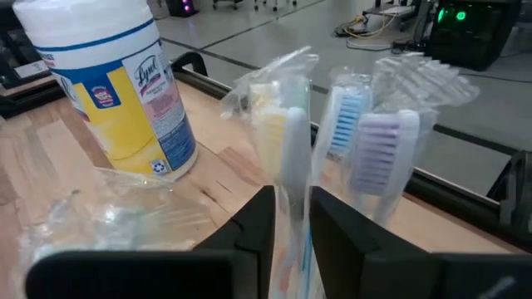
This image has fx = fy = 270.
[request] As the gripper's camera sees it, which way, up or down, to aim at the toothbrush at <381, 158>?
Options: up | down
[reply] up
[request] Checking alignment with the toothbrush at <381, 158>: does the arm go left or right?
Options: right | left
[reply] right
